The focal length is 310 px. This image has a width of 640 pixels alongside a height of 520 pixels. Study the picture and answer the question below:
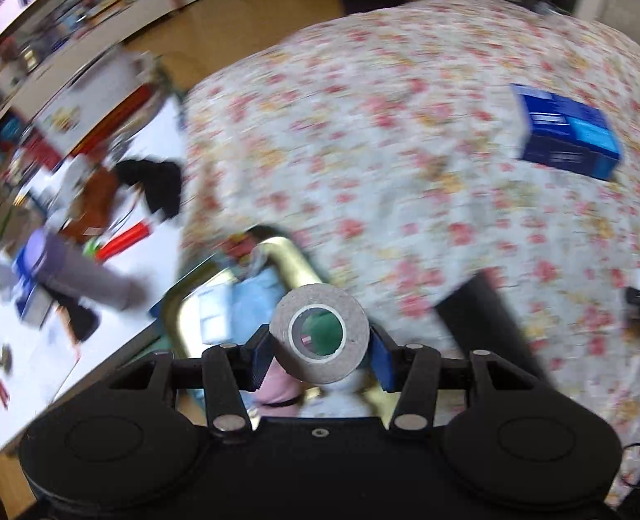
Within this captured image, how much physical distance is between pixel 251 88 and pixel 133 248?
0.314 m

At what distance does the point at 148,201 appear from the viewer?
1.469 ft

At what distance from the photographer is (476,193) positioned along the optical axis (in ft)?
0.955

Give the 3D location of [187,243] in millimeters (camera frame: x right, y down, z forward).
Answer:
(-160, -20, 350)

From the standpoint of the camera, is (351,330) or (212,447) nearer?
(212,447)

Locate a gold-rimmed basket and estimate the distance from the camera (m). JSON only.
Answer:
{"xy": [286, 260], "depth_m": 0.378}

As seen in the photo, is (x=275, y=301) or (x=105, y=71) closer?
(x=275, y=301)

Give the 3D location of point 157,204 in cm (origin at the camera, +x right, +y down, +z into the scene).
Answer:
(-26.2, -8.9, 44.3)

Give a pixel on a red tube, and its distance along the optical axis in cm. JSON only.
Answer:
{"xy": [125, 241], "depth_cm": 42.8}

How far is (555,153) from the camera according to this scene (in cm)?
26.8

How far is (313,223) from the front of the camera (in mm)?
336

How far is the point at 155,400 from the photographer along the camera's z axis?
2.43 inches

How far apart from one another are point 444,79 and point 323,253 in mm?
300

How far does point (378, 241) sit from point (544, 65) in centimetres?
47.3

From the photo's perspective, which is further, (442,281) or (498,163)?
(498,163)

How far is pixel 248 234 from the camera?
1.230 ft

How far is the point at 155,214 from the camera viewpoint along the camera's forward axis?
44.2 cm

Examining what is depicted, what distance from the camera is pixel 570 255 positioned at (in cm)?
24.6

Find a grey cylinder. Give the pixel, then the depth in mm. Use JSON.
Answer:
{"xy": [84, 272], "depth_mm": 308}

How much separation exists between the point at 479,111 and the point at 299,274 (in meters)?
0.319
